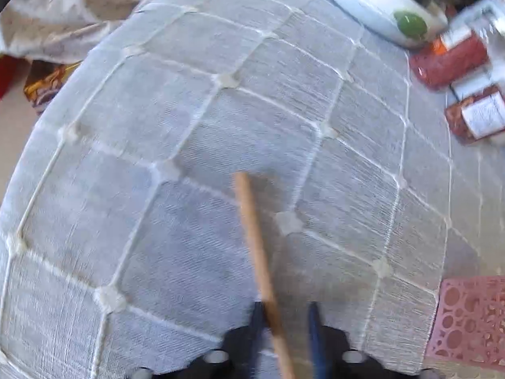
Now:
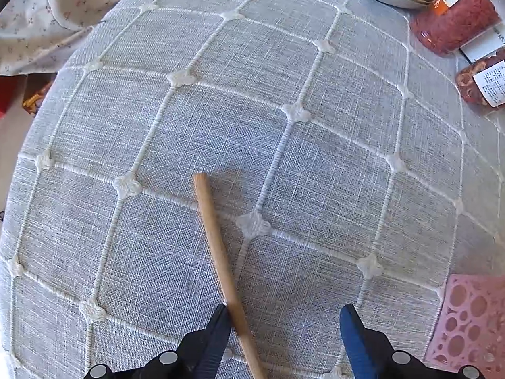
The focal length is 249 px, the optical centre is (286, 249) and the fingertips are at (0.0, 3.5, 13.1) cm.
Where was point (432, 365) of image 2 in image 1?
[431, 362]
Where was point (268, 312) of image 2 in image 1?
[298, 306]
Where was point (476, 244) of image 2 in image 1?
[462, 256]
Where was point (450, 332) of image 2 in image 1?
[448, 329]
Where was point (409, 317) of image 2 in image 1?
[412, 315]
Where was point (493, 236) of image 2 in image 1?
[476, 250]
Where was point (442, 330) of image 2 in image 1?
[439, 328]
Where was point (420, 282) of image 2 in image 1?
[420, 285]
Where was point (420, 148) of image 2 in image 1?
[418, 170]
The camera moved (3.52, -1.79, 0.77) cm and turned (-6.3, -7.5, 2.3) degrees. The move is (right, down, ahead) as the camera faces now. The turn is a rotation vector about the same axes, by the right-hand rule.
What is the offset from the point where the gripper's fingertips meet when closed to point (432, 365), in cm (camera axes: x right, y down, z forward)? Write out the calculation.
Match in image 1: (431, 362)
Lens distortion: too large to triangulate
Estimated depth ~ 15.5 cm
Right of the camera ~ 11.4 cm
Down from the camera ~ 9.1 cm
Offset = (right, down, depth) - fingertips = (11.4, 9.1, 15.5) - (0.0, 3.5, 13.1) = (11.4, 5.6, 2.4) cm
Would the fingertips close on that exact spot? no
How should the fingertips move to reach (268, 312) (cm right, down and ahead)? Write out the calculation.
Match in image 1: (298, 306)
Lens distortion: small
Corrected for the turn = (298, 306) rotated by (6.3, 7.5, -2.3) degrees = (332, 277)
Parallax in x = 332 - 268 = 64 px
Pixels from centre = 332 - 286 = 46 px
Depth = (focal length * move right - pixels from centre * move ahead) / parallax = (249 * 3.52 - 46 * 0.77) / 64 = (876.48 - 35.42) / 64 = 841.06 / 64 = 13.1 cm
Right of the camera = (x - centre x) * depth / focal length = (268 - 286) * 13.1 / 249 = -0.9 cm
Down from the camera = (y - centre y) * depth / focal length = (312 - 249) * 13.1 / 249 = 3.3 cm
Offset = (right, down, depth) - fingertips = (-0.9, 3.3, 13.1) - (0.0, 3.5, 13.1) = (-0.9, -0.2, 0.0) cm
Would the fingertips close on that exact spot? yes
